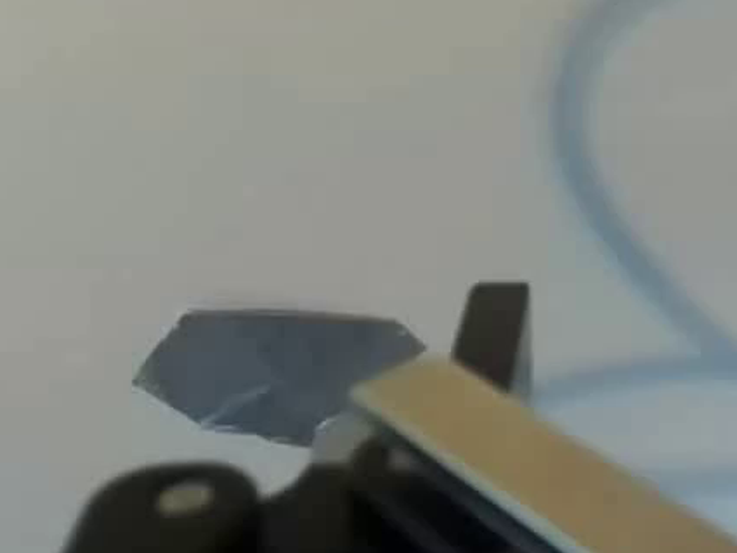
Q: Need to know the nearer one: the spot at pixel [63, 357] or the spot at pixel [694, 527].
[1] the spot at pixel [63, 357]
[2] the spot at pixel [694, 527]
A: [2]
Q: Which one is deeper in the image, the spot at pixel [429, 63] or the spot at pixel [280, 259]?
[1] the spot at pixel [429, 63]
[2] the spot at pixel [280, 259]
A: [2]
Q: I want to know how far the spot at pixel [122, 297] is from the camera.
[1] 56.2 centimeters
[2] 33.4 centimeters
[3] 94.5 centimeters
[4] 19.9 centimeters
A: [2]
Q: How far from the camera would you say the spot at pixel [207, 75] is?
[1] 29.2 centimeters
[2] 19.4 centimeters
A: [1]
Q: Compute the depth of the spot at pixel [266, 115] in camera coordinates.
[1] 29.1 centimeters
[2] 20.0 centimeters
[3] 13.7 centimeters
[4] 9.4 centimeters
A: [1]
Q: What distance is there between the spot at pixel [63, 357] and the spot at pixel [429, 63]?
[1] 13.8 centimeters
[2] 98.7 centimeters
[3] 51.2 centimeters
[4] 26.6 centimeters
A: [1]
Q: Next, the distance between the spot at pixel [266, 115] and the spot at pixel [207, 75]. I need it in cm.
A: 1.5 centimeters
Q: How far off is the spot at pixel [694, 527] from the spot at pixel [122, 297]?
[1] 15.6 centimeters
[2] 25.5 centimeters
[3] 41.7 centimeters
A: [2]
